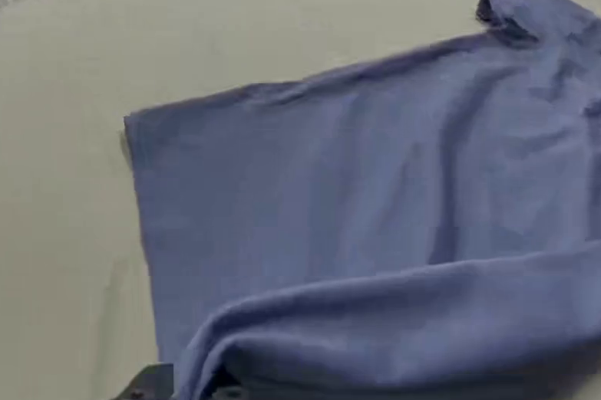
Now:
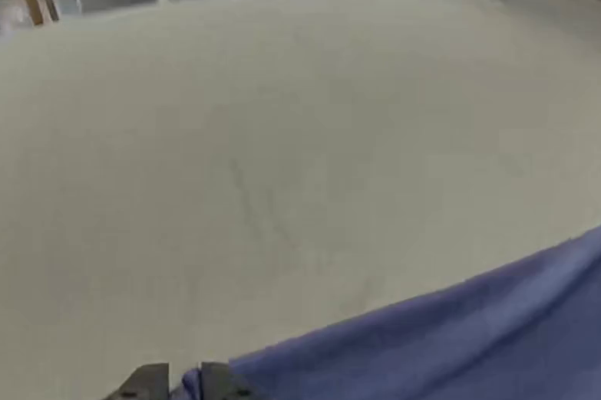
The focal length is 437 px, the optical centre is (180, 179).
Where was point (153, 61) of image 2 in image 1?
[147, 14]
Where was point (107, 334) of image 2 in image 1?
[127, 245]
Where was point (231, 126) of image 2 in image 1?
[224, 63]
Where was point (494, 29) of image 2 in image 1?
out of view
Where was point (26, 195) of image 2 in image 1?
[42, 141]
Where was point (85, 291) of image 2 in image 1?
[104, 213]
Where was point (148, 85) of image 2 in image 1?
[144, 35]
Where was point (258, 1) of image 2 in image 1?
out of view
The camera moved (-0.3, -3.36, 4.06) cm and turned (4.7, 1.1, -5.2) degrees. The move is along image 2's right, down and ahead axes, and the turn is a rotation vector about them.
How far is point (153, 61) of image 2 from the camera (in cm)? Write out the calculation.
Same point in image 1: (147, 14)
Lens distortion: too large to triangulate
Estimated depth ≈ 63.7 cm
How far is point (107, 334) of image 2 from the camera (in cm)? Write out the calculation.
Same point in image 1: (127, 245)
Lens distortion: too large to triangulate
Estimated depth ≈ 29.2 cm
